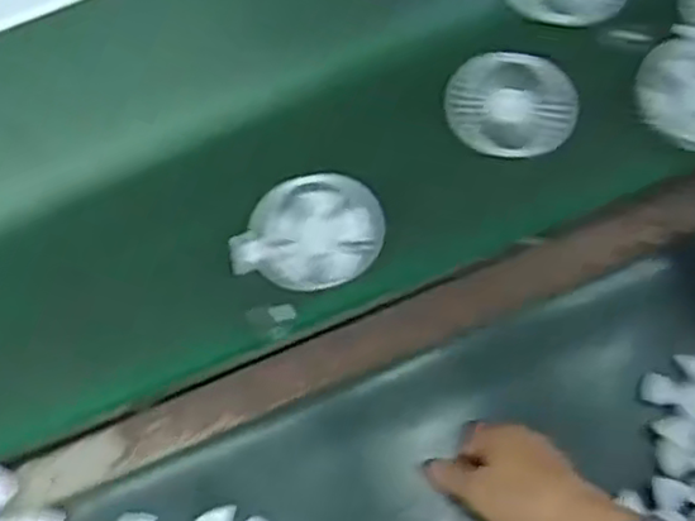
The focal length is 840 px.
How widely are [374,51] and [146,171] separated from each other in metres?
0.225

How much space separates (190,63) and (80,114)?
10.1 cm

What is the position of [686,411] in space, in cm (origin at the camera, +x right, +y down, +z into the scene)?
(25.3, 11.3, 62.9)

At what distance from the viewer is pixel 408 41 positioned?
72.6cm

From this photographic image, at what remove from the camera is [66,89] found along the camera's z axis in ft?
2.205

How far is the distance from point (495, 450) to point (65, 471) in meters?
0.328

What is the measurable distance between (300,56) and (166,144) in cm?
13.9

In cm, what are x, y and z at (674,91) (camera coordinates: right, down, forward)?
(26.8, -13.9, 69.2)

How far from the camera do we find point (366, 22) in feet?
2.341

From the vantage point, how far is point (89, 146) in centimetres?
70.6

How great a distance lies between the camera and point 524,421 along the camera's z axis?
2.186 feet

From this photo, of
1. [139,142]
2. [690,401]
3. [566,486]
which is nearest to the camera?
[566,486]

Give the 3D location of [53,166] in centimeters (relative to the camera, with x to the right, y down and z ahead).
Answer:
(-25.3, -8.1, 71.3)

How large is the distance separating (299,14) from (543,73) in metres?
0.218

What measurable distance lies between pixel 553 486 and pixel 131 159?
438mm

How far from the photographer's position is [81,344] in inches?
30.31

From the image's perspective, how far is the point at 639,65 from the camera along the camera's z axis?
728 millimetres

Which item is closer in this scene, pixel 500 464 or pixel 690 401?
pixel 500 464

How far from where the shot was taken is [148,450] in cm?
64.0

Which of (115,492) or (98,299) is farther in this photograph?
(98,299)

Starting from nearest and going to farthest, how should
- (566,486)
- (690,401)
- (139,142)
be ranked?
(566,486) → (690,401) → (139,142)

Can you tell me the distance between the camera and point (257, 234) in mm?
671
